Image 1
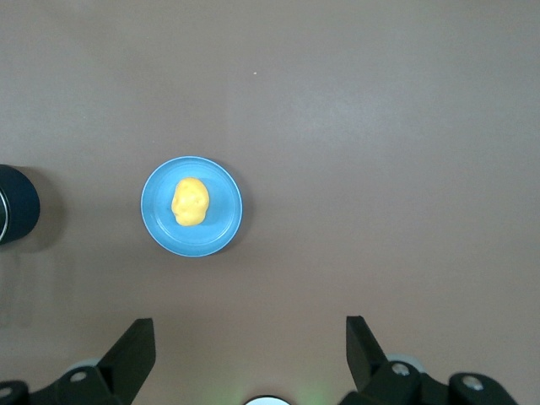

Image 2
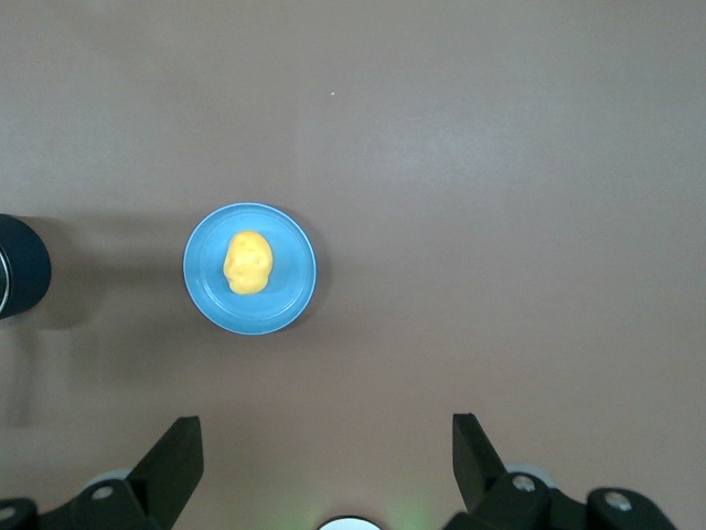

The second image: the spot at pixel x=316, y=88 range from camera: 61 cm
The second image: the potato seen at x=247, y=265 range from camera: 59 cm
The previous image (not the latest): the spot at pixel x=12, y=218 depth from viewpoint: 58 cm
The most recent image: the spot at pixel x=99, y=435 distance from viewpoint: 70 cm
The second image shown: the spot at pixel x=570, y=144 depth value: 61 cm
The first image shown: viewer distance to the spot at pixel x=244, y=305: 68 cm
